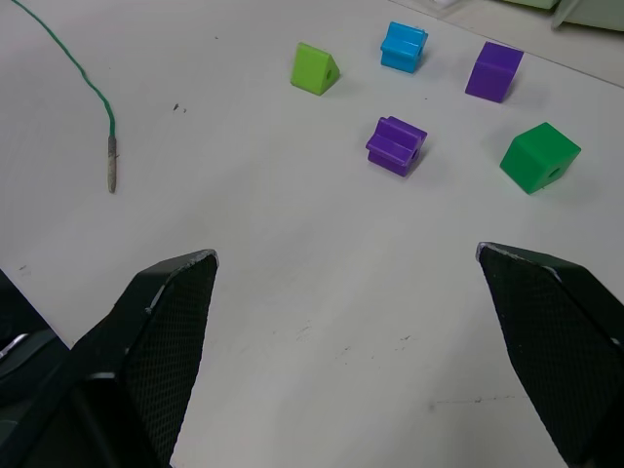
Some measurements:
So how far away from us is point <350, 358> in this picture? In inches, please. Tell me briefly. Somewhere near 7.7 inches.
Which is closer to where the photo was taken from, point <152, 271> or point <365, 250>? Tell me briefly. The closer one is point <152, 271>.
What's farther from the viewpoint: point <405, 82> or point <280, 370>? Tell me briefly. Probably point <405, 82>.
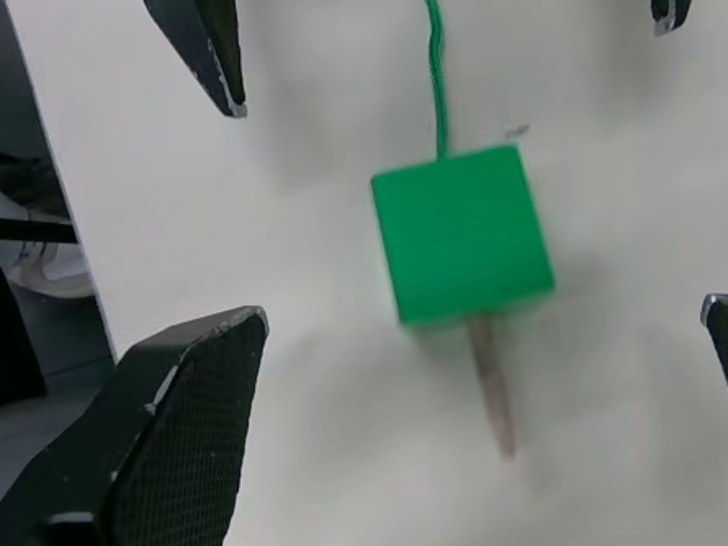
So how far away from us is point <393, 378> in this picture? In inches, please. Tell me briefly. Somewhere near 5.3 inches.
Which is closer to where the photo was taken from, point <444, 154> or point <177, 517>? Tell me briefly. The closer one is point <177, 517>.
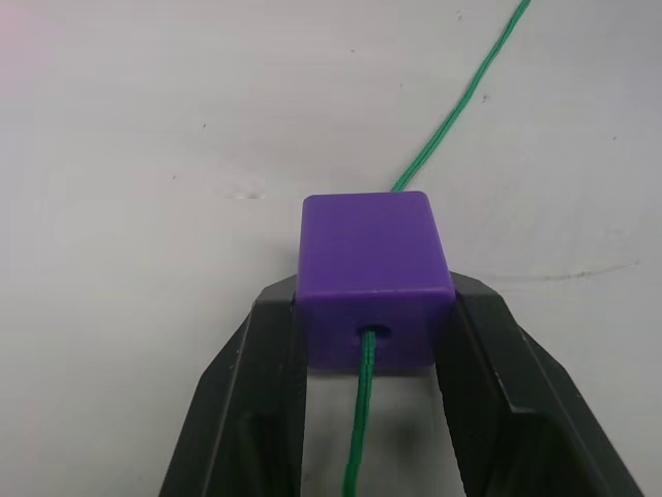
So how far away from us is point <469, 158> in this picture? In inches, please. Tell me briefly. Somewhere near 5.1 inches.
Which is closer to where the photo was taken from, point <555, 296> or point <249, 197>? Tell me briefly. The closer one is point <555, 296>.
